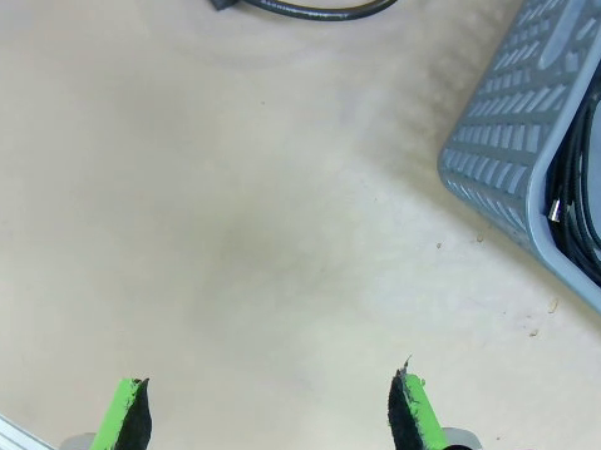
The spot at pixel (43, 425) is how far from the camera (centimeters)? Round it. 28
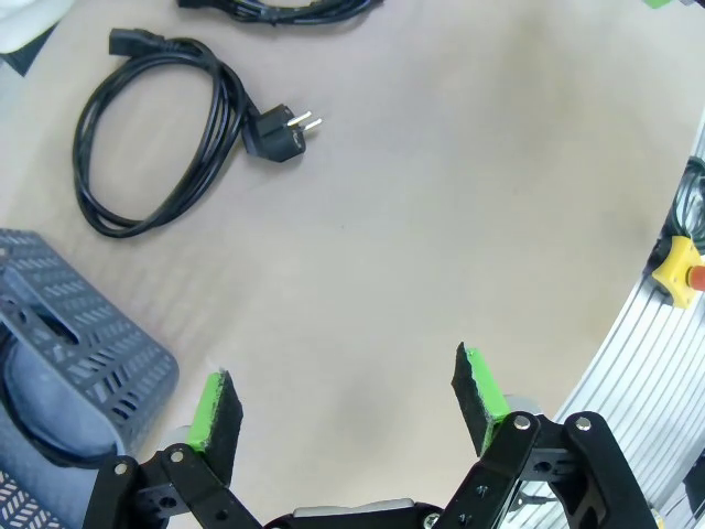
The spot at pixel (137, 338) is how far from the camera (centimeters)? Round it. 27
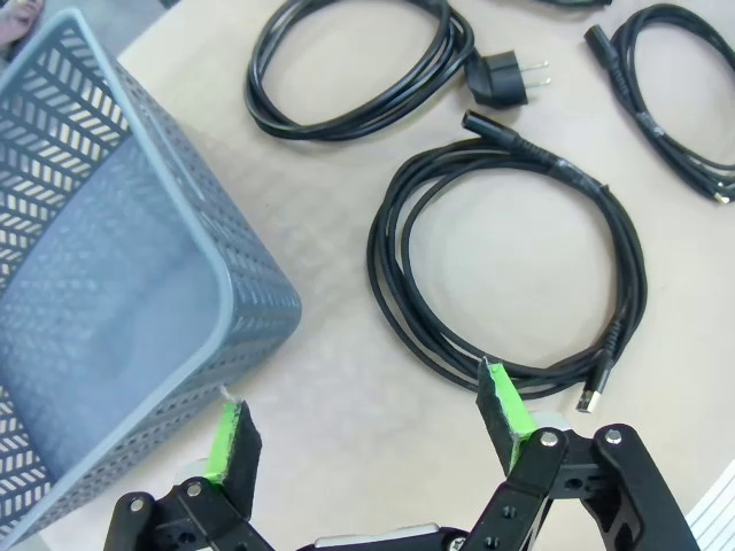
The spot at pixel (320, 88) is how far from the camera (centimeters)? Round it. 26
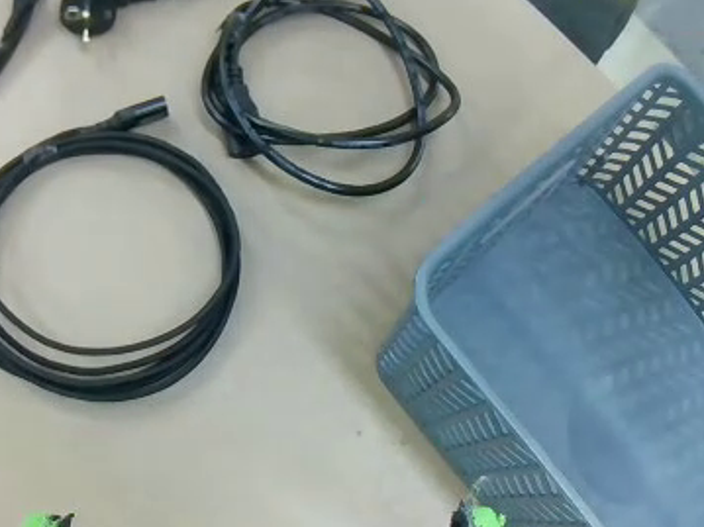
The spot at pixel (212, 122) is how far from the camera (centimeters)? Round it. 43
